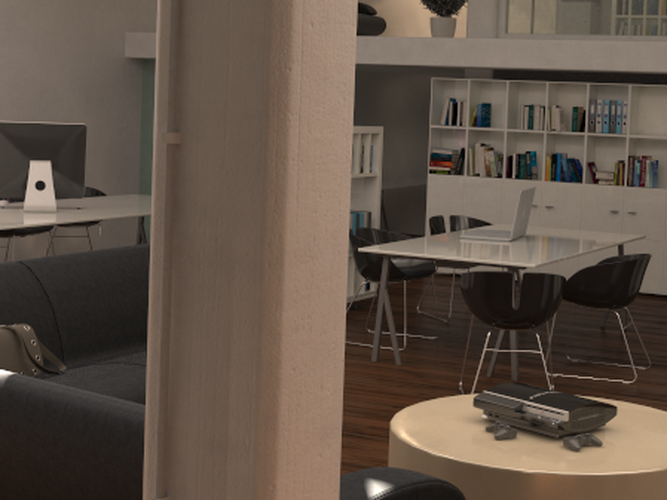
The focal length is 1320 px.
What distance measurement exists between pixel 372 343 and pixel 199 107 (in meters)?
8.63

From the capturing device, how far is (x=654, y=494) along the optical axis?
5.92 m

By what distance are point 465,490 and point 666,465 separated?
92 cm

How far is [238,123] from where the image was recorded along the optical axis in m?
3.33

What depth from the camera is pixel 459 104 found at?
645 inches

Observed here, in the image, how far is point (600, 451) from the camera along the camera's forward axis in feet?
20.3

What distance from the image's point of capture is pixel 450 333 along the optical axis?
41.2 feet

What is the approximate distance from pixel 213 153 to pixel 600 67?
12173mm

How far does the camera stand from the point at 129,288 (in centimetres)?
877

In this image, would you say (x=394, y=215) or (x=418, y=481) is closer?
(x=418, y=481)

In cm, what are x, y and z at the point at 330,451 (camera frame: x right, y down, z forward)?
(-1, 55, 365)

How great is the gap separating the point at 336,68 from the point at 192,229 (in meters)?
0.57

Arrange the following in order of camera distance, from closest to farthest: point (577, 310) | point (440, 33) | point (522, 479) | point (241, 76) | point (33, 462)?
1. point (241, 76)
2. point (33, 462)
3. point (522, 479)
4. point (577, 310)
5. point (440, 33)

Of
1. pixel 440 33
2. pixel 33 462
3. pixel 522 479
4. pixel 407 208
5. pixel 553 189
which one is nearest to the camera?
pixel 33 462

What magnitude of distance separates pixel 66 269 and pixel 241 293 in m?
5.24

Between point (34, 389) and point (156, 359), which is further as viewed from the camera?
point (34, 389)

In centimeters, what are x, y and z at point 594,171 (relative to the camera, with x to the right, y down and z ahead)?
(315, -94, 1566)

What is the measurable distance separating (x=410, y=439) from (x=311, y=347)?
2.94 meters

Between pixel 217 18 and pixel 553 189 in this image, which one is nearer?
pixel 217 18

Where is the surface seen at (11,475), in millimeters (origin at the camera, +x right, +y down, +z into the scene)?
(-1127, 790, 4823)

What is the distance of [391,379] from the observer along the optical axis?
10.4 metres

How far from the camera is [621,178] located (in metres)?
15.4

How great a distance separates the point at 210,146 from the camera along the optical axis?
3381 millimetres
